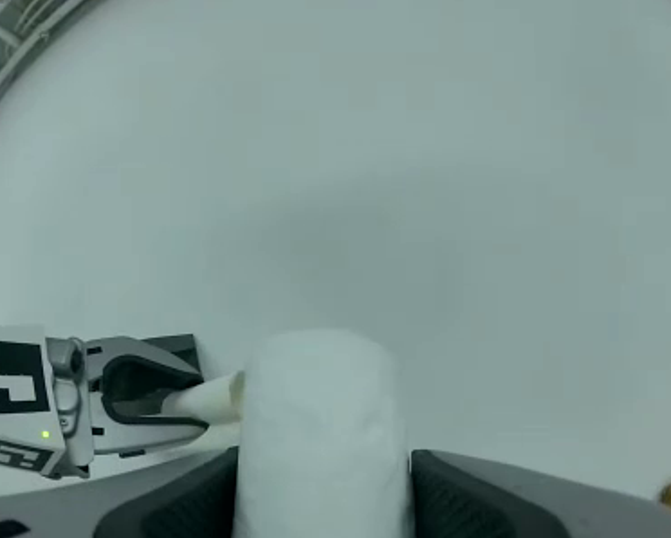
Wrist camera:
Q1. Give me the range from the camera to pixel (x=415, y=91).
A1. Looks like 0.369 m.

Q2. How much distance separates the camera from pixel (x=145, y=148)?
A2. Approximately 0.406 m.

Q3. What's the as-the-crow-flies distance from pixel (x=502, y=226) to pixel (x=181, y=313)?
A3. 0.443 m

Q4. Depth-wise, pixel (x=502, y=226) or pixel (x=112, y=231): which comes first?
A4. Pixel (x=502, y=226), I think.

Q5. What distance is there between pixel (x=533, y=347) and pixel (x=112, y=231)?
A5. They're about 0.650 m apart.

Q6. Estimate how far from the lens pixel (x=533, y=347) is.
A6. 0.290 m or so.

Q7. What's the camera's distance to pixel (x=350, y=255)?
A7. Roughly 0.333 m from the viewpoint.

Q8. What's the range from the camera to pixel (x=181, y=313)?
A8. 0.343 m from the camera.

